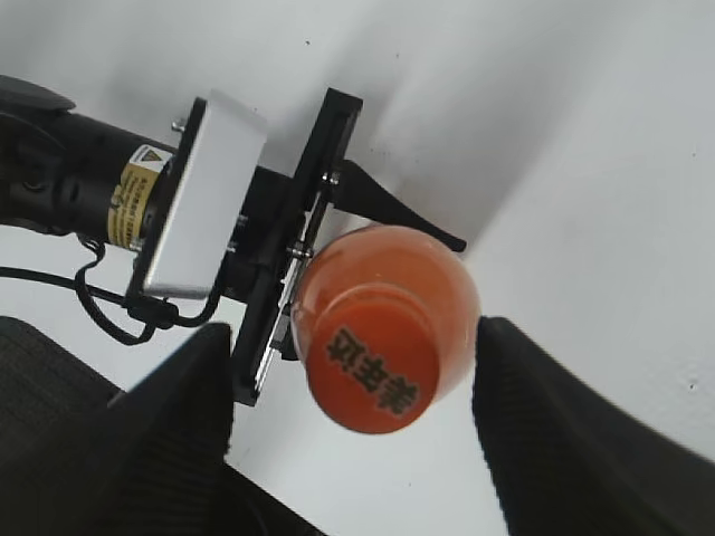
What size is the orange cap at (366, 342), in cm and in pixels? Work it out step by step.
Real span ≈ 3.1 cm
Opposite edges: (353, 289), (389, 431)
Span in pixels = √((389 − 353)² + (431 − 289)²) = 146 px
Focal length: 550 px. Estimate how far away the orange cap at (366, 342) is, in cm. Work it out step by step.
Distance from the camera = focal length × real span / span in pixels = 550 × 3.1 / 146 = 11.7 cm
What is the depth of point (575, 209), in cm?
33.7
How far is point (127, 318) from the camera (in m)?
0.375
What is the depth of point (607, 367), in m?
0.340
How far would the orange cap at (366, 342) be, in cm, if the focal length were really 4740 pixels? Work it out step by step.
Distance from the camera = focal length × real span / span in pixels = 4740 × 3.1 / 146 = 100.6 cm
